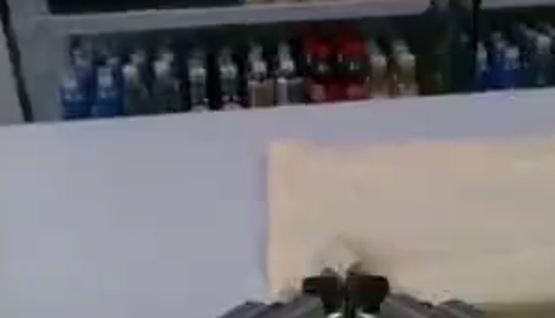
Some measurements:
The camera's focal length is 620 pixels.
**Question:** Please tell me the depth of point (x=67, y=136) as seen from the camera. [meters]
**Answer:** I'd say 0.641 m.

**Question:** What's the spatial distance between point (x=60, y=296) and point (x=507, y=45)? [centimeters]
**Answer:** Around 137.1 cm.

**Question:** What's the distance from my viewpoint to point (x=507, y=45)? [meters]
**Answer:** Roughly 1.518 m.

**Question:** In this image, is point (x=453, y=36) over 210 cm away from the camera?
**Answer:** Nope

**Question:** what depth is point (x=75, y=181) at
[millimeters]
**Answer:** Somewhere near 557 mm.

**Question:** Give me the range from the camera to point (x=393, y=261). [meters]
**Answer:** Approximately 0.429 m.

